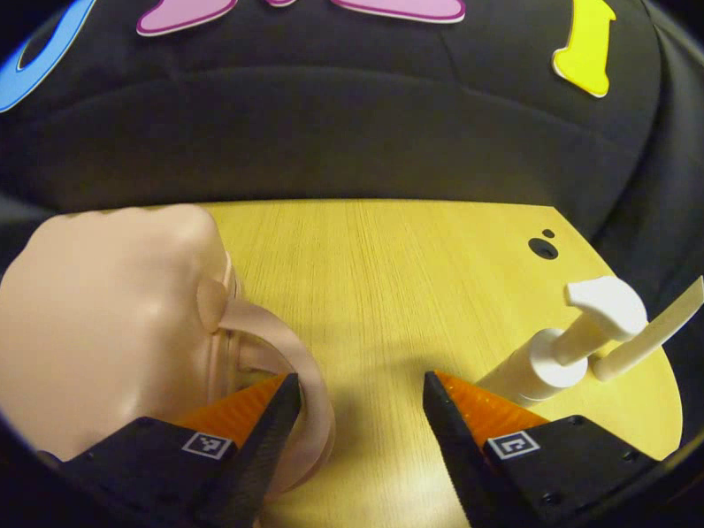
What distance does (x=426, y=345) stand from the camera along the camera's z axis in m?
0.27

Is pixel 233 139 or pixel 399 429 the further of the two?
pixel 233 139

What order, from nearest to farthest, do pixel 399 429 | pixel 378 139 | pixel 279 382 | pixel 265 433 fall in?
1. pixel 265 433
2. pixel 279 382
3. pixel 399 429
4. pixel 378 139

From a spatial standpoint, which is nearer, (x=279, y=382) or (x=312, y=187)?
(x=279, y=382)

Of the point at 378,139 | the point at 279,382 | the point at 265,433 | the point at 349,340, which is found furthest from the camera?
the point at 378,139

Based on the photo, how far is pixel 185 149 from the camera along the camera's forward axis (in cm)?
31.3

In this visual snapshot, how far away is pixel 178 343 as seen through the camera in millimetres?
127

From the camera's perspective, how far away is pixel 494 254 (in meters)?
0.38

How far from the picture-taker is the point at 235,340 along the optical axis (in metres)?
0.18

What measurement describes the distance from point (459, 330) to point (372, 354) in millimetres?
100

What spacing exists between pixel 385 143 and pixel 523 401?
0.36 meters

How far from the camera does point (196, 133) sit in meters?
0.29

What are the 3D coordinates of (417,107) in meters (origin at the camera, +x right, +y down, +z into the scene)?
(0.081, -0.220, 0.295)

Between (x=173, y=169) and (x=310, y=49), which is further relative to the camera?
(x=173, y=169)

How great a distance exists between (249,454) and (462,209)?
481 millimetres

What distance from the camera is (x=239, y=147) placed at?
32.9cm

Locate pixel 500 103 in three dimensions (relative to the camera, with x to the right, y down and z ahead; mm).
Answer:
(198, -242, 284)

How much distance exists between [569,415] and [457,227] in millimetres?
345

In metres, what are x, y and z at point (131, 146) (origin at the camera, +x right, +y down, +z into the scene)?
(-0.324, -0.186, 0.283)

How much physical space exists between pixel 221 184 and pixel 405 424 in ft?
1.40

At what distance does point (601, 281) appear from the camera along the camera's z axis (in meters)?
0.09

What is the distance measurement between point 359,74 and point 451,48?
0.12 metres

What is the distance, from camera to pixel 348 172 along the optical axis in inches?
15.50
